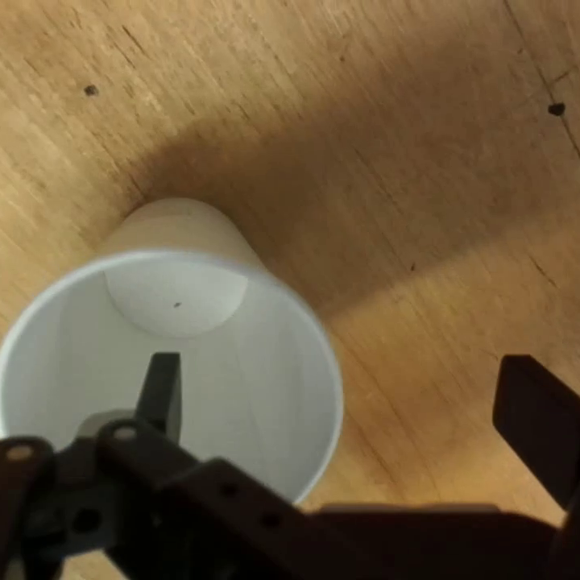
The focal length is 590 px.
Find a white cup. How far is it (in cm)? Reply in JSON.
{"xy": [203, 341], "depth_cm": 24.9}
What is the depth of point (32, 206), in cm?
23.4
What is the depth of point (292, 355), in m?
0.184
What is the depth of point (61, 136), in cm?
22.3
